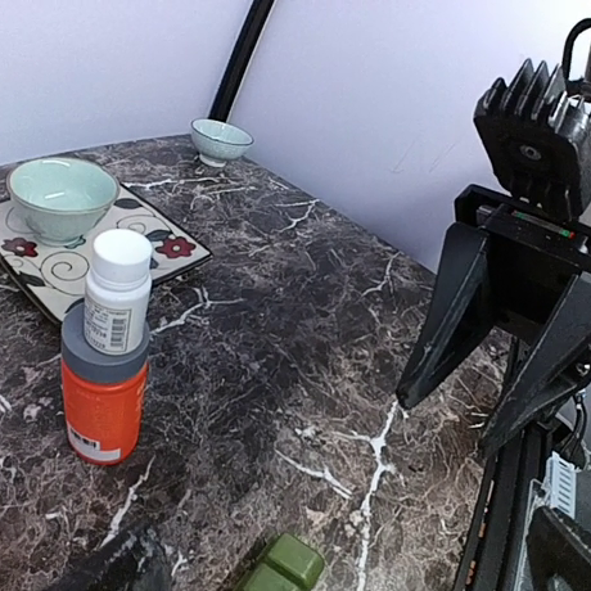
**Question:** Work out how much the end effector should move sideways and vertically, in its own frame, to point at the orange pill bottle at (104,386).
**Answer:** left by 12.9 cm; down by 3.5 cm

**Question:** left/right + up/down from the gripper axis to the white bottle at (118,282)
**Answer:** left by 10.2 cm; up by 2.5 cm

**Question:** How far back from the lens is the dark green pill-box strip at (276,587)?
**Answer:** 22.5 cm

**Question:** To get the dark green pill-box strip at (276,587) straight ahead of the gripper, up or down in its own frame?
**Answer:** down

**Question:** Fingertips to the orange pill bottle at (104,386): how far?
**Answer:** 17.5 cm

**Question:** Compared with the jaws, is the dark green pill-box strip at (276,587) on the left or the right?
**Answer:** left

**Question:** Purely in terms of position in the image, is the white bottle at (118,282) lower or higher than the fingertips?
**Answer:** higher

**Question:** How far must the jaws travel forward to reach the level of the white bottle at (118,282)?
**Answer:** 10.7 cm

